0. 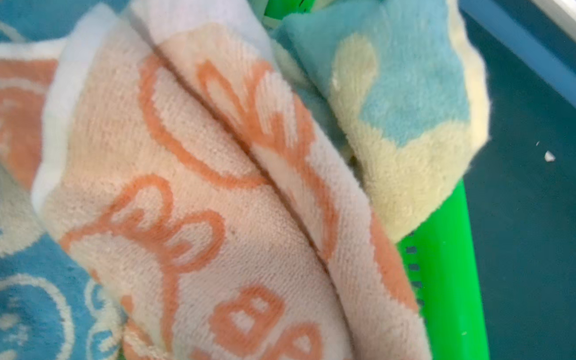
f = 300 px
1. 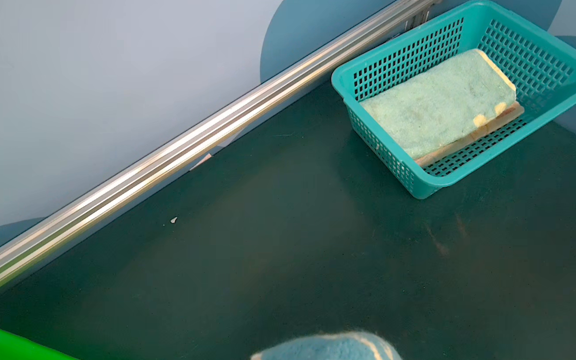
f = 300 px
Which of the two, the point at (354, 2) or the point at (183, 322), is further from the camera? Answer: The point at (354, 2), I'd say.
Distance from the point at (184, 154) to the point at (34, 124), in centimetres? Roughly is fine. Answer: The distance is about 18 cm.
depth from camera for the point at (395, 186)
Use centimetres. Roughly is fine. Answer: Looks like 49 cm.
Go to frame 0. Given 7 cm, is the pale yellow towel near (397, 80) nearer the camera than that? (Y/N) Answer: N
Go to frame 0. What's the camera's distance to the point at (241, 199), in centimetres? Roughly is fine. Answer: It's roughly 10 cm from the lens.
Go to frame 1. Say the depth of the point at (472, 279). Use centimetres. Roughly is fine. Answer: Roughly 40 cm from the viewpoint.
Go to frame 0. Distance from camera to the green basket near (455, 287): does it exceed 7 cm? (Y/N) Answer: Y
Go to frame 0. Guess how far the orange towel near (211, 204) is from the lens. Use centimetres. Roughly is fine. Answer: Around 10 cm.
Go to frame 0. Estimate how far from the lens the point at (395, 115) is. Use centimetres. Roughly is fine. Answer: Depth: 9 cm.
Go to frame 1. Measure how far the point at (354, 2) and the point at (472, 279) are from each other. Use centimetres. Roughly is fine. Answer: My estimate is 49 cm.
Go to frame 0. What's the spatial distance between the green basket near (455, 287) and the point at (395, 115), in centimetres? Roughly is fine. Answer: Straight line: 7 cm.
